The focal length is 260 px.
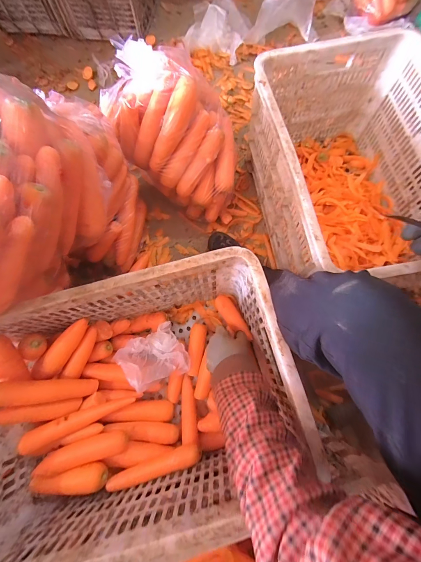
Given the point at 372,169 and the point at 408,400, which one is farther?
the point at 372,169

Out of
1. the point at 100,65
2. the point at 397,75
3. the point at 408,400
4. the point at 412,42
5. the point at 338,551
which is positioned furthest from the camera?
the point at 100,65

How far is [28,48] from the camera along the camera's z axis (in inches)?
38.18

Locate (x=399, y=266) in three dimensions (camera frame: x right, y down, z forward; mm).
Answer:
(290, -23, 410)

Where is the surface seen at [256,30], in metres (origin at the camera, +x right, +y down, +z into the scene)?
(0.163, -0.903, 0.930)

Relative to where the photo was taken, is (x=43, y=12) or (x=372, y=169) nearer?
(x=372, y=169)

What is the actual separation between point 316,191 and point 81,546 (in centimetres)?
84.7

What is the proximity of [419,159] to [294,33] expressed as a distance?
0.72 meters

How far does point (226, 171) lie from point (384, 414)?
0.58 meters

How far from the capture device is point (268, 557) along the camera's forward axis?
222 mm

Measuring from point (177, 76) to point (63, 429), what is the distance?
72.5cm

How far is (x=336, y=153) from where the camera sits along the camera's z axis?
773 mm

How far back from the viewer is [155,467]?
493 millimetres

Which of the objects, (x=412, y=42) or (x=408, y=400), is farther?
(x=412, y=42)

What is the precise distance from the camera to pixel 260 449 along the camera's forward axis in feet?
0.95

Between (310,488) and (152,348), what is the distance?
0.40 m

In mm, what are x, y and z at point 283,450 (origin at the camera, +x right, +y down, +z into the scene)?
(79, 185, 290)

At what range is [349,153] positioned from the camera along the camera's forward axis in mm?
780

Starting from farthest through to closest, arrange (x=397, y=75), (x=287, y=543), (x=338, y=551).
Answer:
(x=397, y=75) > (x=287, y=543) > (x=338, y=551)

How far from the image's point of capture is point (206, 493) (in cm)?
39.3

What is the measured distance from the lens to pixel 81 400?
0.53 metres

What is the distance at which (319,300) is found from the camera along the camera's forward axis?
27.8cm

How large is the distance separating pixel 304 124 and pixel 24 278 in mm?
822
